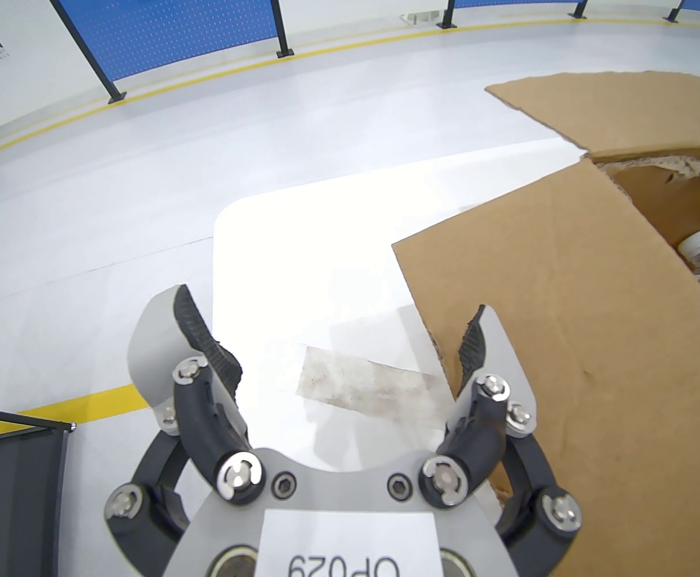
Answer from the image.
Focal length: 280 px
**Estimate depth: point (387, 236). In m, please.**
0.34

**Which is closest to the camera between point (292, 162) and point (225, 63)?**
point (292, 162)

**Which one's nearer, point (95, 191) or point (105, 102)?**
point (95, 191)

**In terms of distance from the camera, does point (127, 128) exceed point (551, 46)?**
No

